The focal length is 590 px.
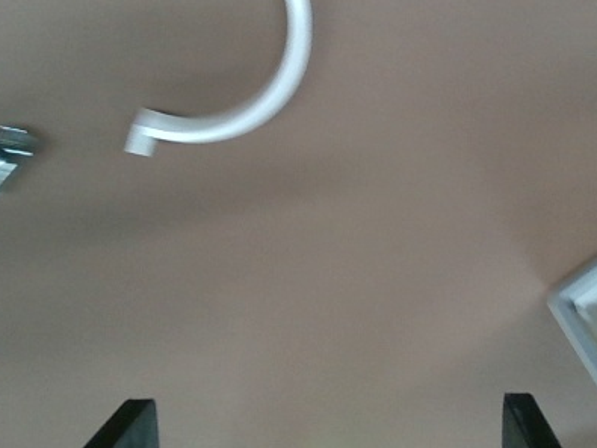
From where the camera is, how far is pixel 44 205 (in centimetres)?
46.4

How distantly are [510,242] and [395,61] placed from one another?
18.6 cm

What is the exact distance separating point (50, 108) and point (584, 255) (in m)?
0.434

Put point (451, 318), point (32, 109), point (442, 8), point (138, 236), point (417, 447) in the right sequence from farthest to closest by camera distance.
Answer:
point (417, 447) > point (451, 318) > point (138, 236) > point (32, 109) > point (442, 8)

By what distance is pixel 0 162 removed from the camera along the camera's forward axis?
1.402 ft

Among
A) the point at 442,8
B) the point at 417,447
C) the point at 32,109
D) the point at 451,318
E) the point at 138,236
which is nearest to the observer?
the point at 442,8

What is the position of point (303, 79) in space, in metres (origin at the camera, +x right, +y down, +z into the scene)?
(0.004, -0.102, 0.410)

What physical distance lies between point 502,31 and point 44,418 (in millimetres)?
521

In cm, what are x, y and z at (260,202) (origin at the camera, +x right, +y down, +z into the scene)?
(-2.8, -1.8, 46.0)

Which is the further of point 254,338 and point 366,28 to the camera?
point 254,338

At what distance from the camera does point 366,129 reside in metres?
0.428

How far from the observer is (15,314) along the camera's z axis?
0.516 m

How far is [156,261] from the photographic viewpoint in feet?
1.602

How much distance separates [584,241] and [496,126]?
13.8 cm

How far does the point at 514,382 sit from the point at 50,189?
44.1 centimetres

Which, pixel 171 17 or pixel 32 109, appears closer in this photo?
pixel 171 17

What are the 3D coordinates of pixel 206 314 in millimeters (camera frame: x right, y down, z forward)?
(-76, 75, 515)

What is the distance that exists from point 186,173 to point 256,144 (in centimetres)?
5.7

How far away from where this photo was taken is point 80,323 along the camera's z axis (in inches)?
20.51

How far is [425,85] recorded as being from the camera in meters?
0.410

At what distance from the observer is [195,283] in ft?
1.639

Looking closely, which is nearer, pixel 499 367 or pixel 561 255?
pixel 561 255

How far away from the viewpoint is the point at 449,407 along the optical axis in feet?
1.879
